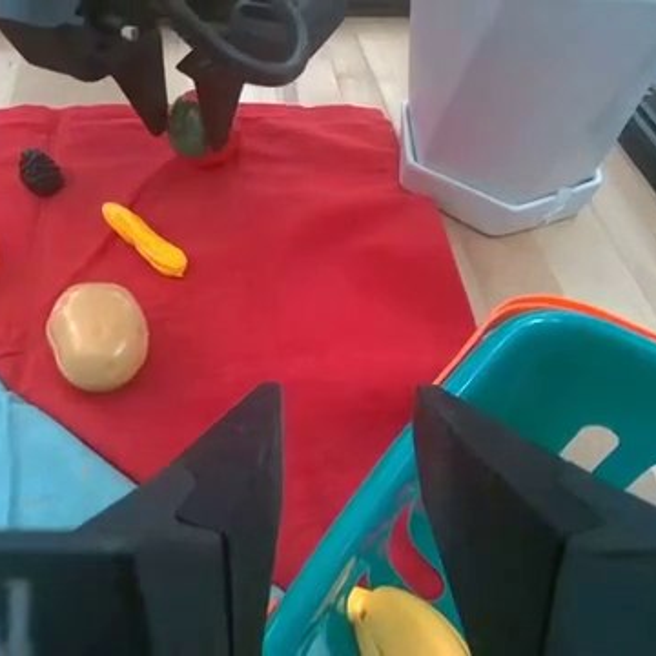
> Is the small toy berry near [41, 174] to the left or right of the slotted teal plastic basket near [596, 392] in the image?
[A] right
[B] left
[B] left
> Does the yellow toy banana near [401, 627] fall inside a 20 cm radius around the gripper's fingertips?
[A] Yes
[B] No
[A] Yes
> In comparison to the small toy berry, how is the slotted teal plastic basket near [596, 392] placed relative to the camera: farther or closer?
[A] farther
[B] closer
[B] closer
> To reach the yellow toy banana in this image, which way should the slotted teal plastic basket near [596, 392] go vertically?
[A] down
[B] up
[A] down
